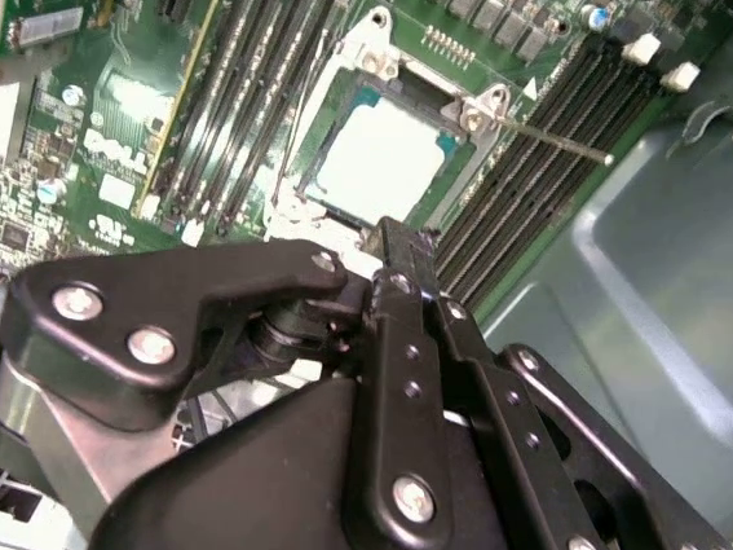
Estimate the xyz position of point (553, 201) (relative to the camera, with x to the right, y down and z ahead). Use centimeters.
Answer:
(8.3, -3.3, 22.8)

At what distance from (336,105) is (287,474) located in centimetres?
17.0

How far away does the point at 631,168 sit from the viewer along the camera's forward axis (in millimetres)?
220

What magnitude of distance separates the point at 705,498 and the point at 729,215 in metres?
0.092

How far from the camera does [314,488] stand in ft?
0.211

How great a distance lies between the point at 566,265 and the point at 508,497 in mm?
170

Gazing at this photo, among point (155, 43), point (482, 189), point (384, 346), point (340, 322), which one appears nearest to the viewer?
point (384, 346)

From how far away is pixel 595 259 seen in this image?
0.216m

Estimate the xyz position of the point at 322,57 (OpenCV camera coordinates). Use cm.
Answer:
(-1.7, -8.3, 19.6)

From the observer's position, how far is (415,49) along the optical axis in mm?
196

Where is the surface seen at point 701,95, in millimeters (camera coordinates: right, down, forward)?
(131, -70, 200)

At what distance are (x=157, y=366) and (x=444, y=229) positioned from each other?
186mm

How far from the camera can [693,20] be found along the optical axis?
0.193 m

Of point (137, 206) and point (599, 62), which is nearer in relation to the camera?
point (599, 62)

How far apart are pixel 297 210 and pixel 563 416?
0.487 feet

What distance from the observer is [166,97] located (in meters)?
0.203

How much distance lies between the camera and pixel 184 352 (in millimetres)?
69

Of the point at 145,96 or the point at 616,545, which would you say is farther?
the point at 145,96

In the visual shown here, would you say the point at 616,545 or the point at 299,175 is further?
the point at 299,175

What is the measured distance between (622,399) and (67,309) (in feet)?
0.553

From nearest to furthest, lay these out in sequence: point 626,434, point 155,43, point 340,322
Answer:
1. point 340,322
2. point 626,434
3. point 155,43

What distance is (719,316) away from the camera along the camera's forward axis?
0.515 feet

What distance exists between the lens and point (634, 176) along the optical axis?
0.219 metres
